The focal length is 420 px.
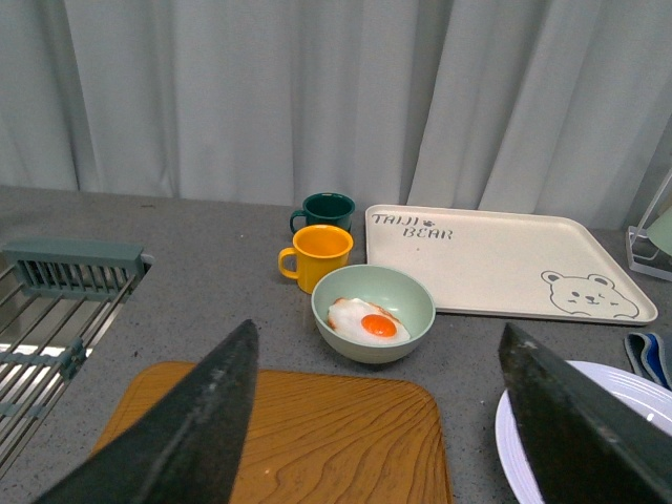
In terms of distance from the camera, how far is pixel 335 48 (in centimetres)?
60.7

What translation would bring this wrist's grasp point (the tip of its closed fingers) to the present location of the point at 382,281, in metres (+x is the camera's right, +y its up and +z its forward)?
(0.047, -0.010, 0.403)

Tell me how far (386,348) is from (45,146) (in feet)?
2.271

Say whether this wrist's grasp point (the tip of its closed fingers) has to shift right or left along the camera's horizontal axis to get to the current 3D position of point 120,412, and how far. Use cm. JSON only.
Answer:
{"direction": "left", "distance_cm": 20.4}

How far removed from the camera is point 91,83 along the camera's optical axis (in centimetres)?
63.7

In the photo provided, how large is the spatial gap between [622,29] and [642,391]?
48.6 centimetres

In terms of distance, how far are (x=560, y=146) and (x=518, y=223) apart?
0.140 m

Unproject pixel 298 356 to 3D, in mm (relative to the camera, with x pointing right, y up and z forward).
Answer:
(-40, -106, 455)

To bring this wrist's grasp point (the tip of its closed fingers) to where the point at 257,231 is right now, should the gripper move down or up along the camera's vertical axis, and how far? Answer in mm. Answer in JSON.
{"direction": "up", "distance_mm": 61}

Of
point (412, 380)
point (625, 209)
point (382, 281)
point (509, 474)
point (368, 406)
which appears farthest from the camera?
point (625, 209)

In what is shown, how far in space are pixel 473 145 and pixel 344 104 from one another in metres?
0.217

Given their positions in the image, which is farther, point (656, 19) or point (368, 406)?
point (656, 19)

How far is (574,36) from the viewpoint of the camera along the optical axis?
0.569 m

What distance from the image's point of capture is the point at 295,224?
64.4 cm

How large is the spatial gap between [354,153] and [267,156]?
14.6 centimetres

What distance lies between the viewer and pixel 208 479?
0.239 ft

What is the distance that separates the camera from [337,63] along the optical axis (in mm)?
618

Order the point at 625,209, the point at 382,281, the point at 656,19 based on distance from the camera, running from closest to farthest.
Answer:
the point at 382,281 → the point at 656,19 → the point at 625,209

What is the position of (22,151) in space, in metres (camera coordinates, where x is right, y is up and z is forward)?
(-0.544, 0.185, 0.722)

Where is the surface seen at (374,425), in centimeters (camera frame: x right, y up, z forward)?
(3.5, -14.9, 37.3)

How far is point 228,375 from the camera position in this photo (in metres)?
0.079

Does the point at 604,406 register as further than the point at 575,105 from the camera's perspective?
No

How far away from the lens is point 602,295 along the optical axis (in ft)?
1.885

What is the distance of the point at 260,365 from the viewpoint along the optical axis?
17.36 inches

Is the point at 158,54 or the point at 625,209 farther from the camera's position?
the point at 625,209

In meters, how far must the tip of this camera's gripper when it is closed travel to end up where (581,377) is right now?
0.043

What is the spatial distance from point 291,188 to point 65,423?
0.480m
